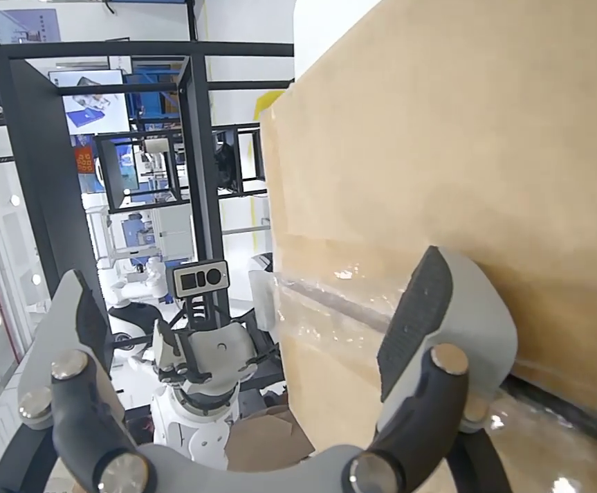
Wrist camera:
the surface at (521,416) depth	9.1 centimeters
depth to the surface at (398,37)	10.9 centimeters
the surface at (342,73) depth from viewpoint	13.6 centimeters
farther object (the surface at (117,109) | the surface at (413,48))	the surface at (117,109)
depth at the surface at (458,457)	8.0 centimeters
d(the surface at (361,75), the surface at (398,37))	2.0 centimeters
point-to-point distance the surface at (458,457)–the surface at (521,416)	2.5 centimeters
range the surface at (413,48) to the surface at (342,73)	3.7 centimeters
